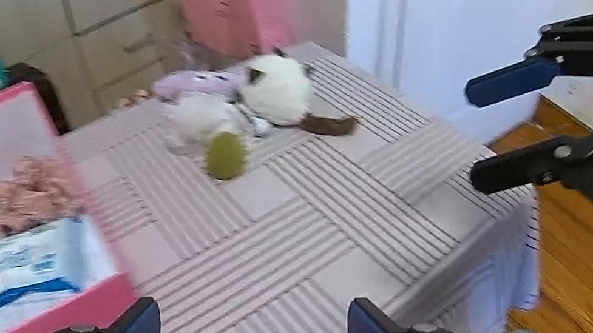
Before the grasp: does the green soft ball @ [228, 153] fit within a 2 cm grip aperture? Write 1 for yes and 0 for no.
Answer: 0
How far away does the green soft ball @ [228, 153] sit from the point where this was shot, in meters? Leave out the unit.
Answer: 0.432
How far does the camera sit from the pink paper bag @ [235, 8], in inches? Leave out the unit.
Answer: 36.6
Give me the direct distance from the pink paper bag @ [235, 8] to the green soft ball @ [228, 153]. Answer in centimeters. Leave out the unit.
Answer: 62.5
